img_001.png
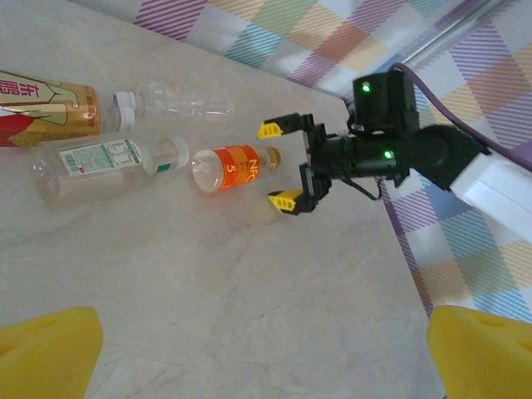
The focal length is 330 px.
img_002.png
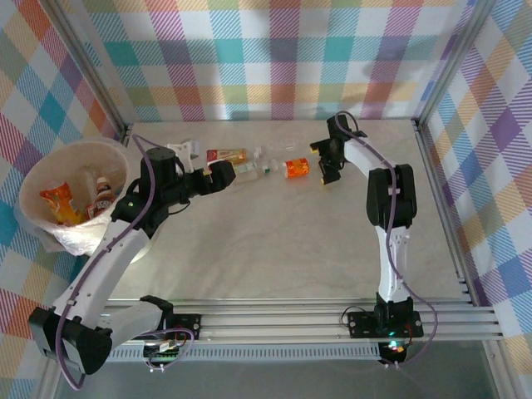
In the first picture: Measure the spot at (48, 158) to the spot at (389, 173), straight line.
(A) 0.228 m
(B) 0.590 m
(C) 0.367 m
C
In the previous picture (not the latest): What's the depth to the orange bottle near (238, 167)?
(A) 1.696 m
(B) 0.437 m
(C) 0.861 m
B
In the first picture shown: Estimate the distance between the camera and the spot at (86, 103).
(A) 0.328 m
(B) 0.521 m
A
